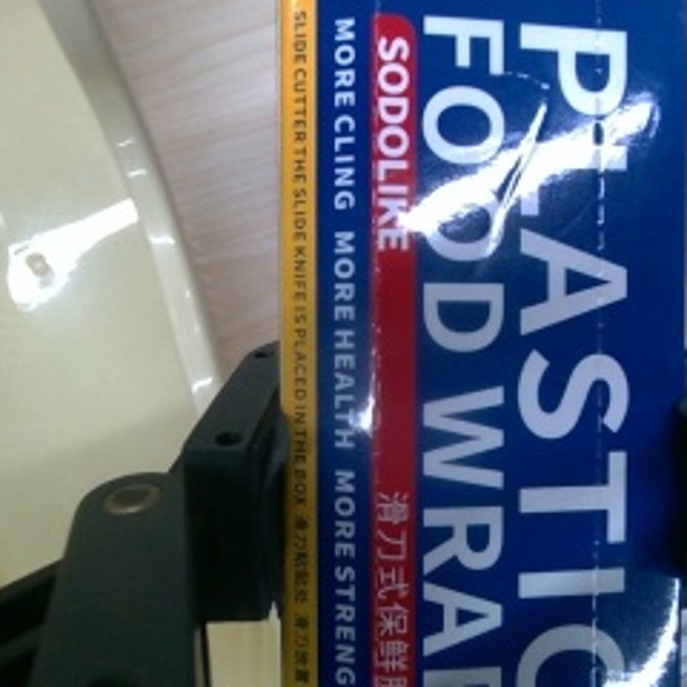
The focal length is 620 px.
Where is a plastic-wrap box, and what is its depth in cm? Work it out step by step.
Position in the image: (485, 115)
Endpoints: (284, 343), (682, 343)
Size in pixels = 682 - 284 = 398 px
Physical size: about 5.4 cm
Depth = focal length * physical size / size in pixels = 620 * 5.4 / 398 = 8.4 cm
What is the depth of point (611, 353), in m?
0.083
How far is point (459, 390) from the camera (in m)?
0.081
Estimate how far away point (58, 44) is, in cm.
30.1
